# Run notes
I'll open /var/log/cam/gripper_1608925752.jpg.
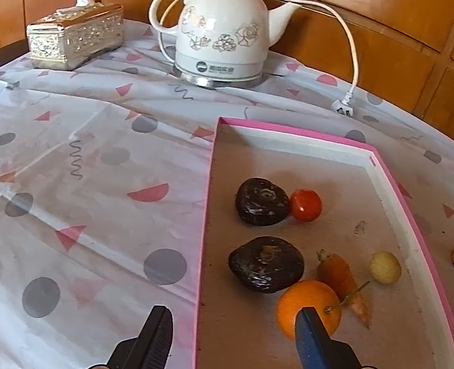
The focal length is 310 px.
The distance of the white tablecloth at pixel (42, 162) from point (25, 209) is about 7.1 cm.
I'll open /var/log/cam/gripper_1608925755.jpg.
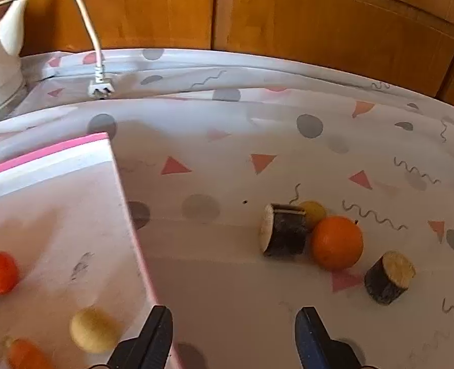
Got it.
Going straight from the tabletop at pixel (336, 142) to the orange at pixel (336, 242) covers 16.8 cm.
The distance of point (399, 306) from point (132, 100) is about 31.1 cm.
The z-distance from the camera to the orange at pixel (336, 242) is 20.1 cm.
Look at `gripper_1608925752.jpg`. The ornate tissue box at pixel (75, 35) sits 46.6 cm from the camera.
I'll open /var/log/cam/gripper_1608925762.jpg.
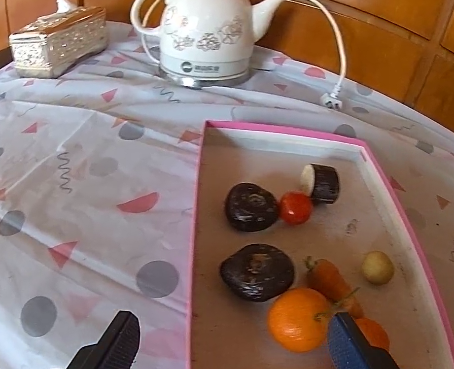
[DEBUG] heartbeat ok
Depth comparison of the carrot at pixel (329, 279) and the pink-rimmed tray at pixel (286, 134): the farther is the pink-rimmed tray.
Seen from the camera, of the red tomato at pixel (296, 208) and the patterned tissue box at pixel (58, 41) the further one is the patterned tissue box.
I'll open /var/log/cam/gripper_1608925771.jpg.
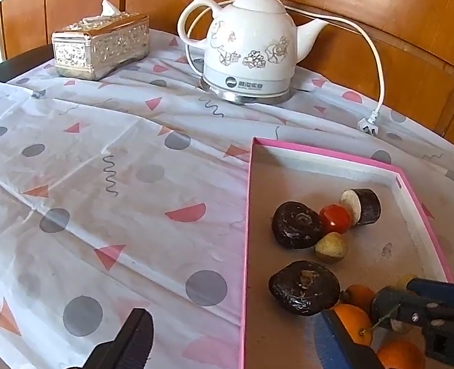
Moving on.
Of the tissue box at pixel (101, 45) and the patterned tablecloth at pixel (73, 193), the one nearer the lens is the patterned tablecloth.
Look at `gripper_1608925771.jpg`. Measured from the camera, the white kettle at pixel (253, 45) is 42.4 cm away.
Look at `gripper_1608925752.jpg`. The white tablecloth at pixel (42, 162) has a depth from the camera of 28.7 cm.
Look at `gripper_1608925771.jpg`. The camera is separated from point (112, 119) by 39.3 cm.
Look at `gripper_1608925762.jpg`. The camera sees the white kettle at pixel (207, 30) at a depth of 40.8 cm.
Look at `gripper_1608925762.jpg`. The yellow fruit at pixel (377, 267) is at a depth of 21.9 cm.
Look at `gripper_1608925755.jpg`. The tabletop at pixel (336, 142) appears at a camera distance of 33.6 cm.
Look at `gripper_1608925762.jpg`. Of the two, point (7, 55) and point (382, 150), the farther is point (7, 55).
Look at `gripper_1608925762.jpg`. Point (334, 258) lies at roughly 24.5 cm from the camera.
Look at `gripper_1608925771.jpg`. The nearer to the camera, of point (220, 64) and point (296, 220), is point (296, 220).
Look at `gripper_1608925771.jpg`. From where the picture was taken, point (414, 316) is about 14.9 cm away.
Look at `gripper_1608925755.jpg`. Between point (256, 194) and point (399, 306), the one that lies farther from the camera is point (256, 194).
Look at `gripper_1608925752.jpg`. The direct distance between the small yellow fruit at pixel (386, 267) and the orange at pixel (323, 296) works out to 8.2 cm.
